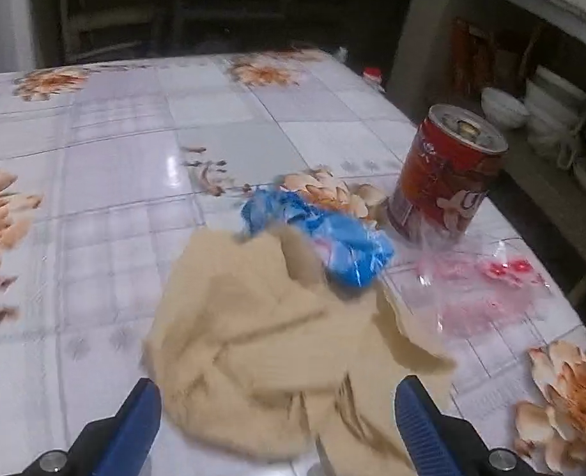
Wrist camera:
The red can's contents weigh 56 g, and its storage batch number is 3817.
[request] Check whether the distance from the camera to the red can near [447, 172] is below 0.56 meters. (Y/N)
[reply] Y
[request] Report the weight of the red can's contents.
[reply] The red can's contents weigh 56 g.
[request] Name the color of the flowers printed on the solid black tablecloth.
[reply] The tablecloth is white, with orange-brown flowers.
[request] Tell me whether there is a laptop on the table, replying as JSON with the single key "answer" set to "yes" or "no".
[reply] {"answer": "no"}
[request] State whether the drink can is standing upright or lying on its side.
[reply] The drink can is standing upright.
